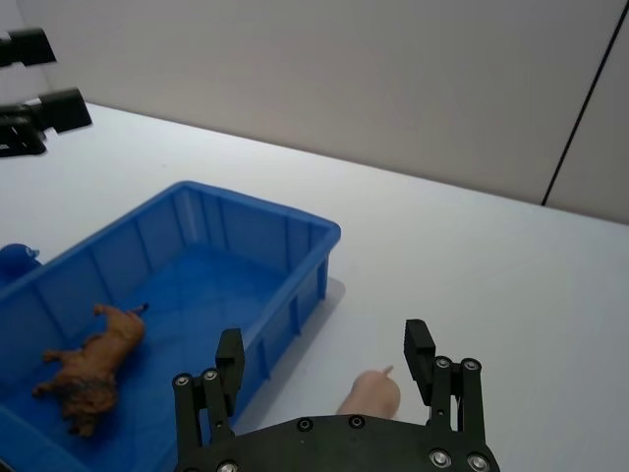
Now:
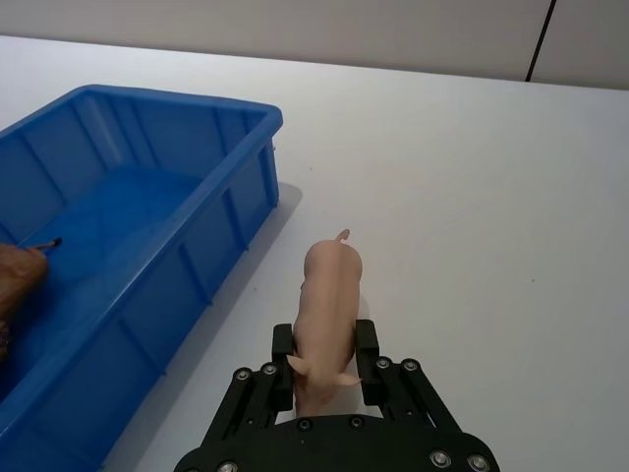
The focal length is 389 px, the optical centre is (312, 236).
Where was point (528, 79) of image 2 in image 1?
[544, 202]
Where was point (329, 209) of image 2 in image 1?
[367, 306]
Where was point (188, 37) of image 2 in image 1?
[254, 128]
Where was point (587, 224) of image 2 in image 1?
[583, 349]
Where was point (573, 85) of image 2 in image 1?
[583, 213]
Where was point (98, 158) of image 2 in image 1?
[182, 237]
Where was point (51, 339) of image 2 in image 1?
[142, 392]
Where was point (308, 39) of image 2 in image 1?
[357, 144]
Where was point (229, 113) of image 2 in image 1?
[298, 223]
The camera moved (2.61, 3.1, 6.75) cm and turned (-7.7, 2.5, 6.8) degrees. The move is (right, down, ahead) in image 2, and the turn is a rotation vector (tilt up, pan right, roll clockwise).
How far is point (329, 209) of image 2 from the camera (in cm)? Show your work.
Same point in image 1: (367, 306)
Lens distortion: small
With the camera's turn undone = (367, 306) rotated by (7.7, -2.5, -6.8) degrees = (354, 247)
Shift in y = 247 - 209 = 38 px
Pixels from centre = 247 - 236 = 11 px
Depth = (focal length × move down - pixels from centre × move ahead) / shift = (389 × 3.1 - 11 × 6.75) / 38 = (1205.9 - 74.25) / 38 = 1131.65 / 38 = 29.8 cm
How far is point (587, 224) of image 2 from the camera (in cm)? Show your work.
Same point in image 1: (583, 349)
Lens distortion: small
With the camera's turn undone = (583, 349) rotated by (7.7, -2.5, -6.8) degrees = (560, 262)
Shift in y = 262 - 224 = 38 px
Pixels from centre = 262 - 236 = 26 px
Depth = (focal length × move down - pixels from centre × move ahead) / shift = (389 × 3.1 - 26 × 6.75) / 38 = (1205.9 - 175.5) / 38 = 1030.4 / 38 = 27.1 cm
